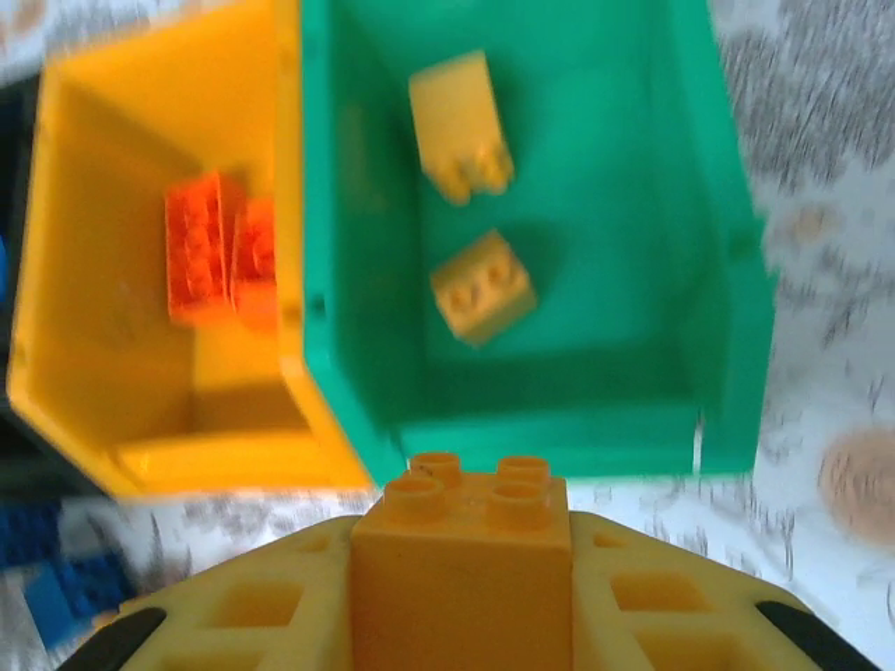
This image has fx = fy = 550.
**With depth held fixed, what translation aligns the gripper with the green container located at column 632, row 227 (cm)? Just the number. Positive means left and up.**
(-6.9, 2.1)

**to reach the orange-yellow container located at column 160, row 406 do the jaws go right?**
No

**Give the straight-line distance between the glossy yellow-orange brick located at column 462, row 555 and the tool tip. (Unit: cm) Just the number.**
2.5

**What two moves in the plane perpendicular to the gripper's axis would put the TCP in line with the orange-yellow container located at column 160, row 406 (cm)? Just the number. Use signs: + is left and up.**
(12.9, -5.8)

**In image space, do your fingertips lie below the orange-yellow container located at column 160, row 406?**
Yes

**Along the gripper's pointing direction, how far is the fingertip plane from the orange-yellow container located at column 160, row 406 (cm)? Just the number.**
13.6

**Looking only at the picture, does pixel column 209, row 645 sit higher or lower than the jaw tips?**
Lower

